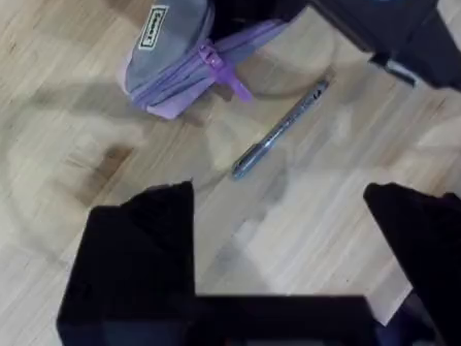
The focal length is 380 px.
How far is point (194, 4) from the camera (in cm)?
29.5
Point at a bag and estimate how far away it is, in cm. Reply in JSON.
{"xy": [172, 45], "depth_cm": 29.8}
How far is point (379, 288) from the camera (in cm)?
43.9
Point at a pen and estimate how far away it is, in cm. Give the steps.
Location: (282, 129)
Endpoints: (233, 175), (327, 80)
Span in the image = √((327 - 233)² + (175 - 80)²) = 134 px
Real span ≈ 14.4 cm
Distance from the camera = focal length · real span / span in the image = 380 · 14.4 / 134 = 40.8 cm
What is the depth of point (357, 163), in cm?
42.3
